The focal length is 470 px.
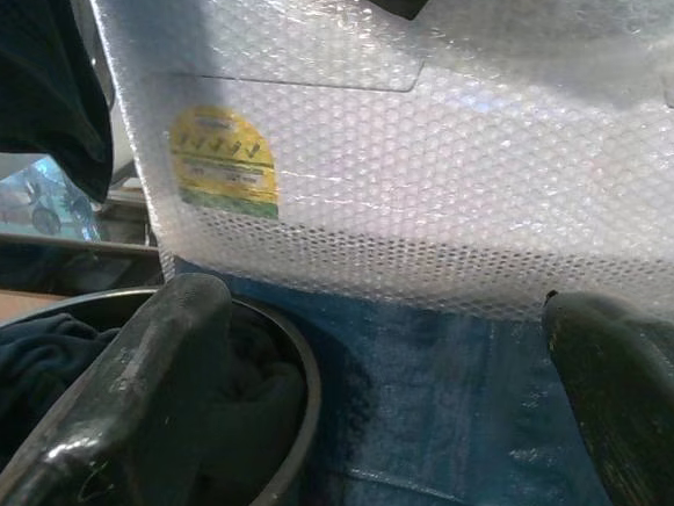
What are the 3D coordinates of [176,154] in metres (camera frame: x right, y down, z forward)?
(-0.121, -0.074, 0.355)

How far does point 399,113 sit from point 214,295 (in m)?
0.23

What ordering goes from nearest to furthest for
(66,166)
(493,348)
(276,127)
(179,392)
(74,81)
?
(179,392), (74,81), (66,166), (276,127), (493,348)

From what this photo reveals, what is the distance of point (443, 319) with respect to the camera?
38.3 centimetres

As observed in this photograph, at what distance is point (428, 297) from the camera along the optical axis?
0.37 metres

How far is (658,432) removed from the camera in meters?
0.07

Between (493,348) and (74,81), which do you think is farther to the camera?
(493,348)

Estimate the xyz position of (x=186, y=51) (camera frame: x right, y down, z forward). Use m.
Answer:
(-0.098, -0.131, 0.304)

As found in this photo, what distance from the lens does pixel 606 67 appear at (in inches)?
10.17

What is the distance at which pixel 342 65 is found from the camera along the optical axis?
28.2 cm

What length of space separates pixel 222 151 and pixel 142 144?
0.242ft

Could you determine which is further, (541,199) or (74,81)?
(541,199)

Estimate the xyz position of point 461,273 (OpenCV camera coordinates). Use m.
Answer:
(0.092, 0.015, 0.346)

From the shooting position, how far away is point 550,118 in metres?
0.27

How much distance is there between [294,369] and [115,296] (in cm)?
16.6

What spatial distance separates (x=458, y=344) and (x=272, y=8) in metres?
0.29

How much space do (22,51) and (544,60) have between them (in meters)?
0.26

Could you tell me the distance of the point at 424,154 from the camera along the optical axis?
0.30 metres

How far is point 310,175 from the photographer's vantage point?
1.083 ft

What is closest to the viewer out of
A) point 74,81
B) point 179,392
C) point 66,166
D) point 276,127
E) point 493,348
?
point 179,392

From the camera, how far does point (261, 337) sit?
363 millimetres

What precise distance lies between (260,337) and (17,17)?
24.6cm

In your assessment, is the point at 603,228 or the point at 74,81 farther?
the point at 603,228
